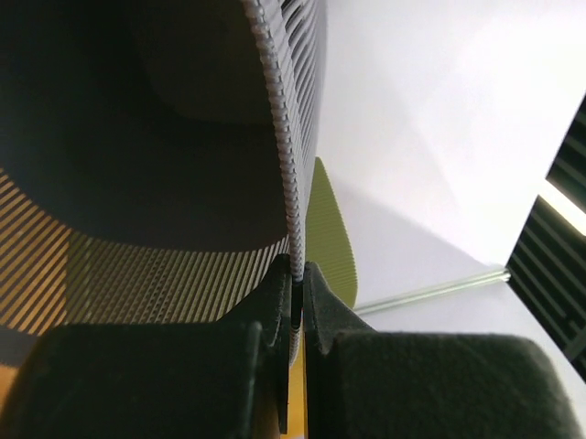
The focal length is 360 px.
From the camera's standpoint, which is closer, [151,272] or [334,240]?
[151,272]

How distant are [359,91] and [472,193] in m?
0.431

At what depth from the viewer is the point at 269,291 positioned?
10.5cm

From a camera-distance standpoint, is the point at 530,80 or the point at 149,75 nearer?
the point at 149,75

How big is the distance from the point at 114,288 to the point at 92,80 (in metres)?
0.136

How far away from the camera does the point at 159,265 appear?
231 millimetres

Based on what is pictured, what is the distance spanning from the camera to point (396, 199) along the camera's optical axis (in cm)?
83.7

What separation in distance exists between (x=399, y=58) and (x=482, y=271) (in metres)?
0.806

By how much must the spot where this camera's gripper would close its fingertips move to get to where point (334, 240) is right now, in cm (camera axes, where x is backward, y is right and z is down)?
(-24.7, 4.1, 0.2)

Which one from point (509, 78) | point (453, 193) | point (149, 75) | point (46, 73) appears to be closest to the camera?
point (46, 73)

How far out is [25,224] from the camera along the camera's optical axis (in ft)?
0.705

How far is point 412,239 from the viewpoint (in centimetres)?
95.6

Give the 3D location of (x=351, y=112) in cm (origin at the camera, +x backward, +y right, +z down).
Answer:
(-65.0, 9.6, -20.0)

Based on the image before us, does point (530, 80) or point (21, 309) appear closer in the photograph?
point (21, 309)

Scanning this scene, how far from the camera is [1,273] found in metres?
0.204

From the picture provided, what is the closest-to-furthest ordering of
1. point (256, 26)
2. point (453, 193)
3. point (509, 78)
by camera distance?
point (256, 26), point (509, 78), point (453, 193)

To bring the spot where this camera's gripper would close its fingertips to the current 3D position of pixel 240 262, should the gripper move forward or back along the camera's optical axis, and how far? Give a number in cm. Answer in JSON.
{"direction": "forward", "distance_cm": 7.2}

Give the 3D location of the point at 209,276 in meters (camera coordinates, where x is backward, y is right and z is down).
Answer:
(-0.222, -0.055, 0.033)

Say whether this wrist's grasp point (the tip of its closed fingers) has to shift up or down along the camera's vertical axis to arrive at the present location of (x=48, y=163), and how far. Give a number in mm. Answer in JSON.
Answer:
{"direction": "up", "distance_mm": 56}

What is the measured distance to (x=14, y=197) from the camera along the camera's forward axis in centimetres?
20.8

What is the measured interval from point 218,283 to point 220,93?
13.3cm

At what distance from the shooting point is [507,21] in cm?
57.5

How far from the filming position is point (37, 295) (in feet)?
0.708

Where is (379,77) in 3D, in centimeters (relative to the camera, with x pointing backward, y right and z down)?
(-61.1, 13.9, -25.0)

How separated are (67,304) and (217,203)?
4.37 inches

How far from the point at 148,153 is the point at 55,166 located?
0.058m

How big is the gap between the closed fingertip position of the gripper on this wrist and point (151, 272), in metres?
0.124
